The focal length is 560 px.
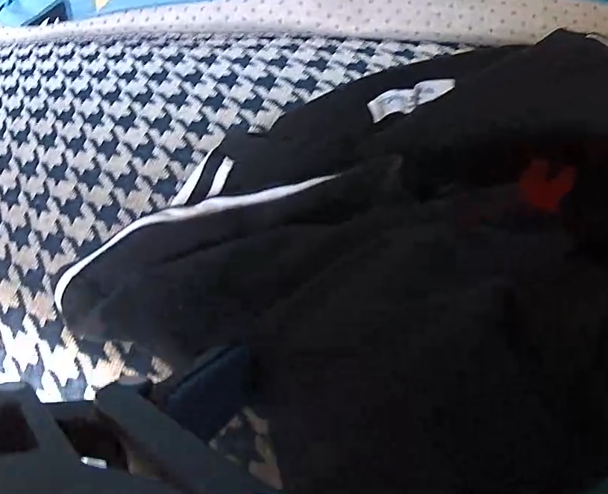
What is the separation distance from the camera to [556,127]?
0.582 feet

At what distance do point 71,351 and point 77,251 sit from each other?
54mm

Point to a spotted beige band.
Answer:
(420, 16)

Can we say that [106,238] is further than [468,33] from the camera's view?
No

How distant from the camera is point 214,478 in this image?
0.238ft

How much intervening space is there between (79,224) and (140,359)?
0.09m

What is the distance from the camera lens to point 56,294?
0.22 meters

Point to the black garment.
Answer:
[494, 268]

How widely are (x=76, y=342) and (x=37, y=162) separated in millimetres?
131

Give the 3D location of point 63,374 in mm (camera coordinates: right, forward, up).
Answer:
(-104, 216, -53)

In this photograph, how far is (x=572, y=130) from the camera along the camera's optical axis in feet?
0.57

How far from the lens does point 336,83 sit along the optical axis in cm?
30.7

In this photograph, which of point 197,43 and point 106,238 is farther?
point 197,43

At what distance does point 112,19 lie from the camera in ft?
1.25

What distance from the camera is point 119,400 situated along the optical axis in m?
0.09

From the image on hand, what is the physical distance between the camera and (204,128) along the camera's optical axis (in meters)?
0.30

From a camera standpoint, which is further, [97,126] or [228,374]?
[97,126]

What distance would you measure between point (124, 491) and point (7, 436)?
3.6cm

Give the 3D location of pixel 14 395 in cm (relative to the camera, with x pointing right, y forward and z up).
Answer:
(-5.5, 9.1, -2.7)
